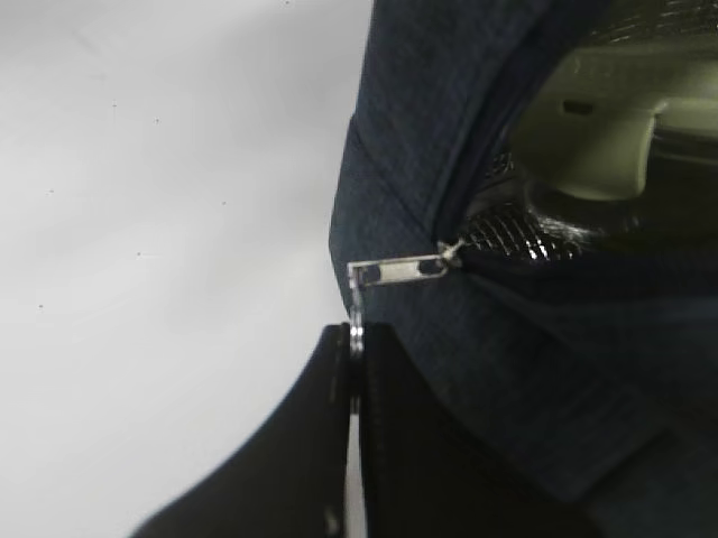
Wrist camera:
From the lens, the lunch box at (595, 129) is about 16 cm away.
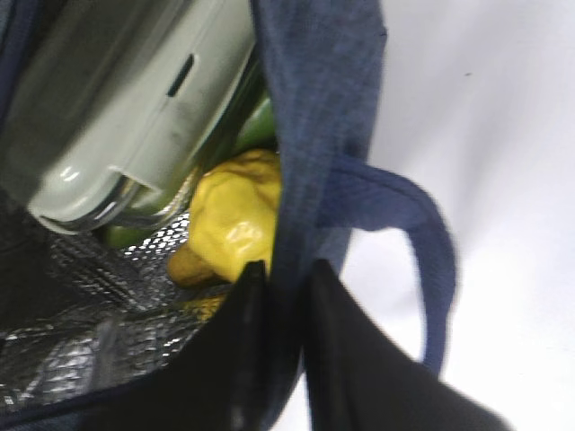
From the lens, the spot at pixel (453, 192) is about 26 cm away.
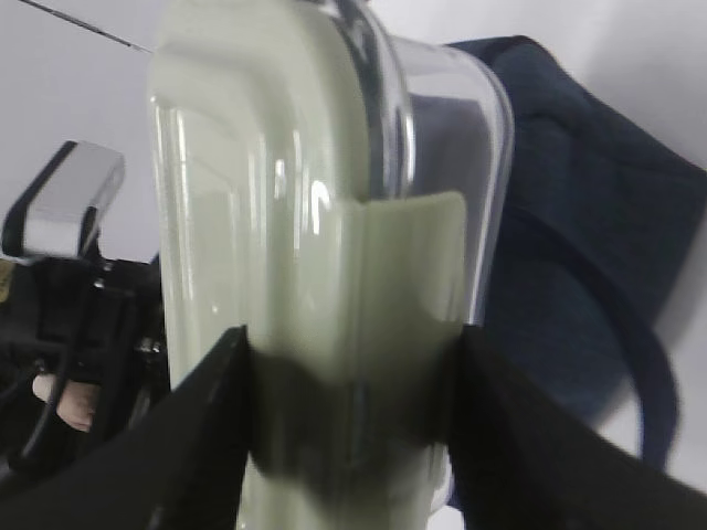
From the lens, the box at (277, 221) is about 11 cm away.
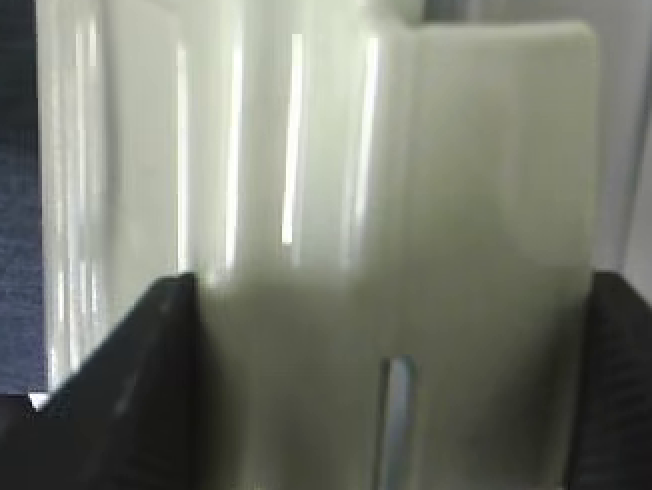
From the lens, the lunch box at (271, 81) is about 9 cm away.
